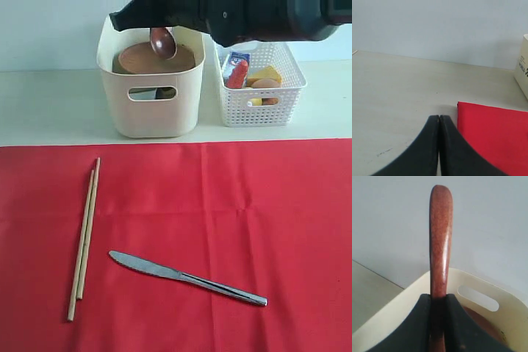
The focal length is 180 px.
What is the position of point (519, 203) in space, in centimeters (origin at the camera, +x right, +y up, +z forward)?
(11.1, 8.4, 25.2)

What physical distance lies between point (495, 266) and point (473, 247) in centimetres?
5.0

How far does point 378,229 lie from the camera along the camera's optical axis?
418 mm

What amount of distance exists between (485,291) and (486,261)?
2.01 inches

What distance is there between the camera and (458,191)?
0.288 m

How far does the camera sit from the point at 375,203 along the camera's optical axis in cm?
38.8

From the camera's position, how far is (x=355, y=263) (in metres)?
0.516

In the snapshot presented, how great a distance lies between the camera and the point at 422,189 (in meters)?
0.319

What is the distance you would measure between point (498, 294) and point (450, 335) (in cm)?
24.7

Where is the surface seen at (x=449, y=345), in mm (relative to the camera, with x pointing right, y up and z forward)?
(4, -36, 82)

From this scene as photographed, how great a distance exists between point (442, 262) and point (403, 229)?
0.997 ft

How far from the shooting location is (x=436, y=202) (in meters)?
0.088

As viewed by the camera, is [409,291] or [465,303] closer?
[409,291]

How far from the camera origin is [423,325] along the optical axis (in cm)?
8.0

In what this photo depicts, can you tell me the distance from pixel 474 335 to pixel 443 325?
0.034m

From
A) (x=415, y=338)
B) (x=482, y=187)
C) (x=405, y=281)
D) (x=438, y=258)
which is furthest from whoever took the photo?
(x=405, y=281)

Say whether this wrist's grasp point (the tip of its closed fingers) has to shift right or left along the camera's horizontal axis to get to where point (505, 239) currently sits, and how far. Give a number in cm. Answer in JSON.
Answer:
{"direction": "right", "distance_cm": 10.2}

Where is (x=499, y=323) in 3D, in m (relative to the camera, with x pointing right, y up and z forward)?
(0.103, -0.102, 0.319)

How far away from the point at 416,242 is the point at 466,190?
0.149 m

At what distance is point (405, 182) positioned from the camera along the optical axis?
33.0 cm

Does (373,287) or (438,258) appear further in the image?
(373,287)

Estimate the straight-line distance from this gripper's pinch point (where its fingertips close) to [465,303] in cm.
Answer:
23.6

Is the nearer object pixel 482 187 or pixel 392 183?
pixel 482 187

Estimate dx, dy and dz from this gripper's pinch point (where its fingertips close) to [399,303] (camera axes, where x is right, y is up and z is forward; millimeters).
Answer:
(-57, -28, 138)

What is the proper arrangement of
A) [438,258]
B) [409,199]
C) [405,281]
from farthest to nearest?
[405,281]
[409,199]
[438,258]

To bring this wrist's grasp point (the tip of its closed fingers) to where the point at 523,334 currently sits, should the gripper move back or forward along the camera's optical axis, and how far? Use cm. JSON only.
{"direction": "forward", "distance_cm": 13.9}

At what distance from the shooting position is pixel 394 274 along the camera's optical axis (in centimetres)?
45.9
